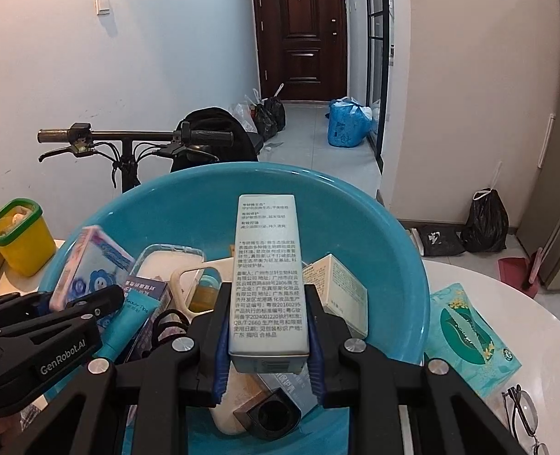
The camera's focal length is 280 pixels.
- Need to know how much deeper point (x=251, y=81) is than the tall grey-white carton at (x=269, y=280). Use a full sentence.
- Along the optical axis, point (x=251, y=81) lies beyond the tall grey-white carton at (x=269, y=280) by 295.5 cm.
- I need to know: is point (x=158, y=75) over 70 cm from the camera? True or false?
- true
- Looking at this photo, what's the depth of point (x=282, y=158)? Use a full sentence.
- Point (x=282, y=158) appears at a camera distance of 229.2 cm.
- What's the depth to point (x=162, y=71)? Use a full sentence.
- In this image, the depth of point (x=162, y=71) is roughly 129.0 cm.
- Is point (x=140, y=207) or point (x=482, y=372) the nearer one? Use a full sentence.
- Weighing point (x=140, y=207) against point (x=482, y=372) for camera distance, the nearer is point (x=482, y=372).
